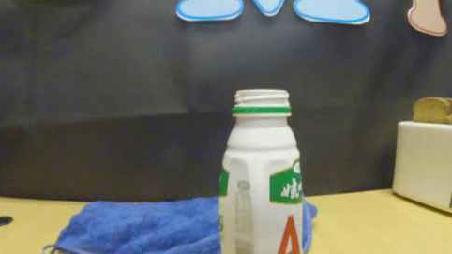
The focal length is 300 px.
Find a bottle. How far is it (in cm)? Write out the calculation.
Location: (259, 171)
Endpoints: (218, 208), (303, 208)
Span in pixels = 303 − 218 = 85 px
Real span ≈ 5.5 cm
Depth = focal length × real span / span in pixels = 300 × 5.5 / 85 = 19.4 cm
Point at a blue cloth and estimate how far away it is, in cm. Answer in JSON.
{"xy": [122, 231], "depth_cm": 33.3}
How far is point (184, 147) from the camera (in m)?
0.522
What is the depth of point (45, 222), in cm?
39.5
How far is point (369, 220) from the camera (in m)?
0.464
